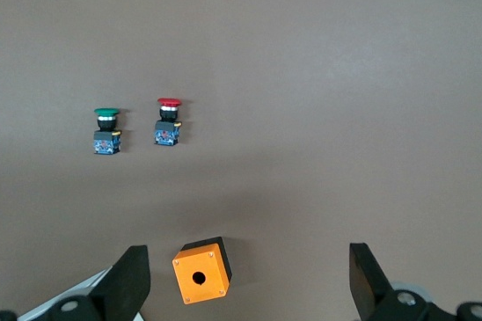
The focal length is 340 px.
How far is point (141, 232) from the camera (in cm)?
61.7
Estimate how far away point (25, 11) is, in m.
0.599
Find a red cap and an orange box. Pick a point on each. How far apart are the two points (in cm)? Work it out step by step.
Red cap: at (167, 102), depth ≈ 57.2 cm
Orange box: at (200, 265), depth ≈ 54.7 cm
Difference in the image plane ≈ 27.1 cm
Depth difference = 57.2 − 54.7 = 2.5 cm
Distance = √(difference in the image plane² + depth difference²) = √(27.1² + 2.5²) = 27.2 cm
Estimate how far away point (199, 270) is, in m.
0.546
